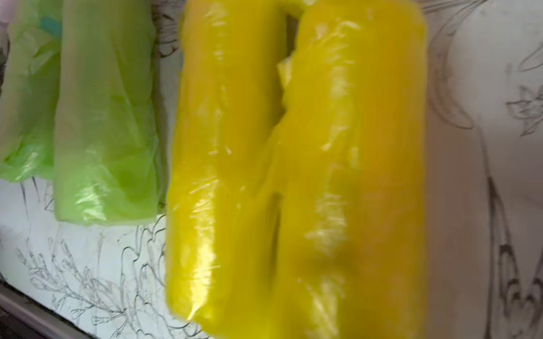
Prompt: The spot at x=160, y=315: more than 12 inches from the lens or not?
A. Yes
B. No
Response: B

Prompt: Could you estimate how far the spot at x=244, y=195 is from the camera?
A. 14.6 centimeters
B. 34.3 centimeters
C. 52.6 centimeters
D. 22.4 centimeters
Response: A

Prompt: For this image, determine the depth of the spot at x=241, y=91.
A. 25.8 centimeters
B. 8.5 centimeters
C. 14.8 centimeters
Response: C

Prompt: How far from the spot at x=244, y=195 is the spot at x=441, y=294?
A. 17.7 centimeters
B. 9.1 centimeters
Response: B

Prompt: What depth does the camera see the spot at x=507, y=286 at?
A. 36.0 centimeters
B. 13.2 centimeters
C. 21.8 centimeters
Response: B

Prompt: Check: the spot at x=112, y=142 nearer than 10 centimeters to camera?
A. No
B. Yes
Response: A

